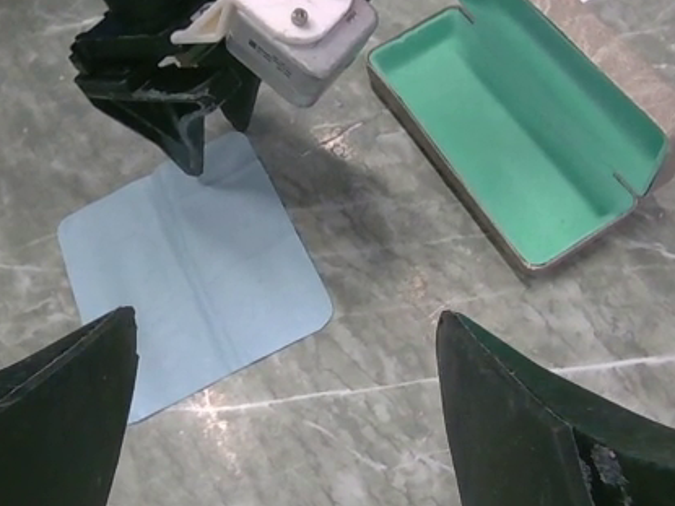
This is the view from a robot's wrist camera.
What distance separates the cloth seen at (200, 288) from the camera, in inches? Just the number.
14.2
in the picture how much farther away the surface at (417, 454) is than the surface at (641, 451)
Measure in inches. Just the number.
9.4
Tell which is farther away: the surface at (662, 331) or the case seen at (506, 124).
case seen at (506, 124)
Is the surface at (633, 274) out past 27 inches from the camera? Answer yes or no.
No.
camera to the surface at (656, 262) distance pls
Measure in inches. Just the number.
12.8
Report the depth value at the surface at (662, 275). Measure in inches. Just the number.
12.7
Give the 3D distance separating the cloth seen at (200, 288) and the case seen at (506, 124). Measure in inches. Just the number.
7.7
